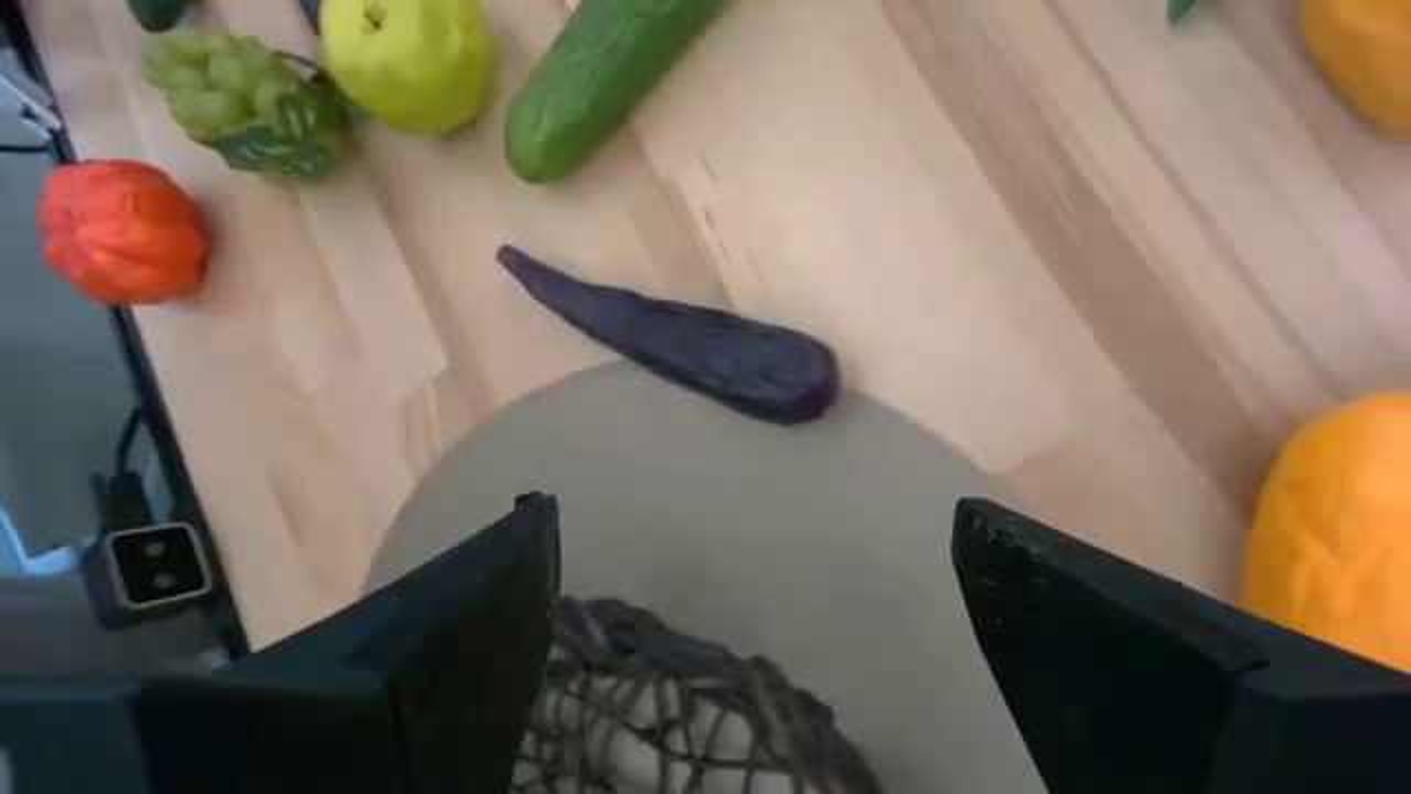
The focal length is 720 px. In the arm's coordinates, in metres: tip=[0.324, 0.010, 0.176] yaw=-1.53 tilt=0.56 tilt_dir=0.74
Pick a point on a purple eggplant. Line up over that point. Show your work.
Purple eggplant: at (671, 342)
Going straight down, the gripper lands at: (902, 479)
Gap right in the picture ≈ -0.084 m
Gap up in the picture ≈ 0.053 m
Picture right, in the arm's axes = (cos(yaw), sin(yaw)) = (cos(-1.53), sin(-1.53)) = (0.041, -0.999)
Picture up, in the arm's axes = (-sin(yaw), cos(yaw)) = (0.999, 0.041)
Move = gap right × picture right + gap up × picture up = -0.084 × (0.041, -0.999) + 0.053 × (0.999, 0.041) = (0.050, 0.086) m
Goal = tip + move = (0.324, 0.010) + (0.050, 0.086) = (0.374, 0.096) m
Length of the move = √(0.050² + 0.086²) = 0.099 m
Lined up to begin with (within 0.02 m)? 0.099 ≥ 0.02, so no
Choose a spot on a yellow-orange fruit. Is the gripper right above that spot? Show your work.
Yellow-orange fruit: at (1334, 550)
Going straight down, the gripper lands at: (902, 479)
Gap right in the picture ≈ 0.120 m
Gap up in the picture ≈ -0.015 m
Picture right, in the arm's axes = (cos(yaw), sin(yaw)) = (cos(-1.53), sin(-1.53)) = (0.041, -0.999)
Picture up, in the arm's axes = (-sin(yaw), cos(yaw)) = (0.999, 0.041)
Move = gap right × picture right + gap up × picture up = 0.120 × (0.041, -0.999) + (-0.015) × (0.999, 0.041) = (-0.010, -0.120) m
Goal = tip + move = (0.324, 0.010) + (-0.010, -0.120) = (0.314, -0.110) m
Length of the move = √((-0.010)² + (-0.120)²) = 0.120 m
Lined up (within 0.02 m)? 0.120 ≥ 0.02, so no
